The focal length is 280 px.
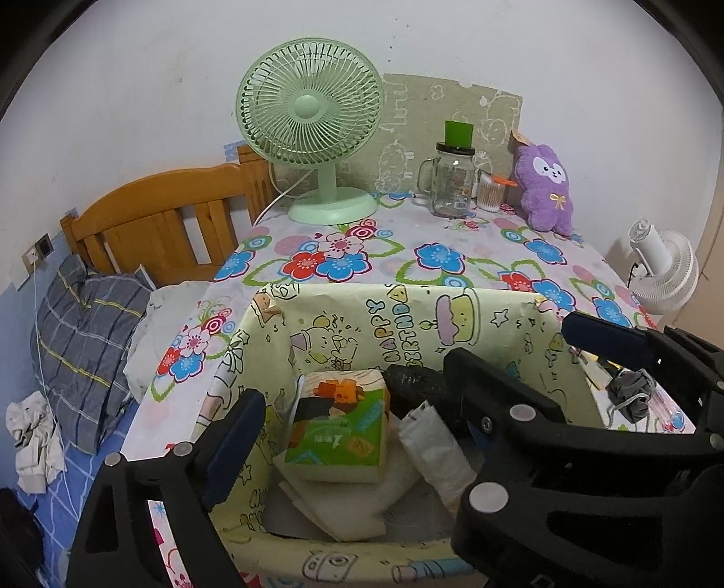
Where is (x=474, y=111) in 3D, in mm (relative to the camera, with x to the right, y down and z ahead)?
(239, -446, 452)

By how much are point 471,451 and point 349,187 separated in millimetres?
551

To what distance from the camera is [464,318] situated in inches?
6.94

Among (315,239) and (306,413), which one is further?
(315,239)

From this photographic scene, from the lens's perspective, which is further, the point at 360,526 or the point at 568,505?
the point at 360,526

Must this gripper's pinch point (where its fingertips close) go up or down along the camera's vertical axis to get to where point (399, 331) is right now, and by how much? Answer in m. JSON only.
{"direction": "up", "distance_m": 0.024}

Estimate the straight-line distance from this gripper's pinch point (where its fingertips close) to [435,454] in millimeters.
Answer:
62

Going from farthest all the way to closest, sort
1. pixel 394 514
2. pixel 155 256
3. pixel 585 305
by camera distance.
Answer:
1. pixel 155 256
2. pixel 585 305
3. pixel 394 514

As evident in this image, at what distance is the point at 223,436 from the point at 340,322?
0.388ft

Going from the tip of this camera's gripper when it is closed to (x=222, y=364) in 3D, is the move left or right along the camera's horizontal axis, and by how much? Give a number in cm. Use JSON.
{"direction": "left", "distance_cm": 7.2}

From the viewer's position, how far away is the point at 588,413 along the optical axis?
0.106m

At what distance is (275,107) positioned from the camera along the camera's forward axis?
29.0cm

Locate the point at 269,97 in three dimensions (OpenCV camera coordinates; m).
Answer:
(-0.132, -0.304, 0.281)

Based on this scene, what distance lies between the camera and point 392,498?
0.138m

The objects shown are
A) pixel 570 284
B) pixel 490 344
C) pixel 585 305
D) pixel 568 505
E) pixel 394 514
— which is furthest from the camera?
pixel 570 284

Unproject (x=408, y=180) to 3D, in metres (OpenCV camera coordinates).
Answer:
(0.100, -0.312, 0.581)

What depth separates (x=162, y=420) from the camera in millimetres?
195

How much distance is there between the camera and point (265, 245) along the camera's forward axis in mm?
420

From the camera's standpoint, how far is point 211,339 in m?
0.271

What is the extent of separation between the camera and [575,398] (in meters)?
0.120

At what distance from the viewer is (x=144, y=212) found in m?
0.572

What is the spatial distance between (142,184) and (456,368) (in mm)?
858

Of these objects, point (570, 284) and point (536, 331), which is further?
point (570, 284)

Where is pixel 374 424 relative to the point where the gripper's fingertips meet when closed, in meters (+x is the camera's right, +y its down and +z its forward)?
(0.006, 0.026, 0.018)

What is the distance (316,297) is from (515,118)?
0.636 metres

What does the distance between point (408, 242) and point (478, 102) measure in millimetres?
393

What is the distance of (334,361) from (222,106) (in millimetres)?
636
